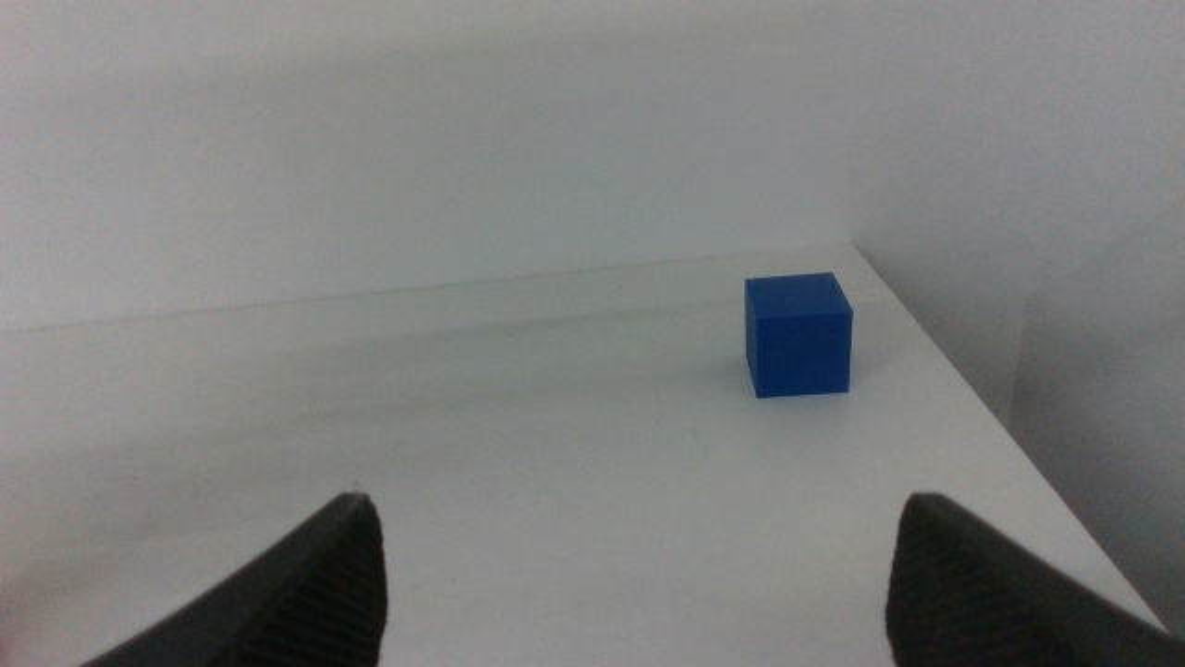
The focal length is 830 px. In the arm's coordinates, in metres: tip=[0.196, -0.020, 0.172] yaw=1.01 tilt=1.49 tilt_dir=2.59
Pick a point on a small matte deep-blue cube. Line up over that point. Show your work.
Small matte deep-blue cube: at (797, 304)
Where the gripper would land: below the picture
Offset right in the picture ≈ 0.093 m
Offset up in the picture ≈ 0.322 m
Picture right, in the arm's axes = (cos(yaw), sin(yaw)) = (cos(1.01), sin(1.01)) = (0.532, 0.847)
Picture up, in the arm's axes = (-sin(yaw), cos(yaw)) = (-0.847, 0.532)
Move = offset right × picture right + offset up × picture up = 0.093 × (0.532, 0.847) + 0.322 × (-0.847, 0.532) = (-0.223, 0.250) m
New position = tip + move = (0.196, -0.020) + (-0.223, 0.250) = (-0.027, 0.230) m
Length of the move = √((-0.223)² + 0.250²) = 0.335 m
Lined up before moving (within 0.02 m)? 0.335 ≥ 0.02, so no
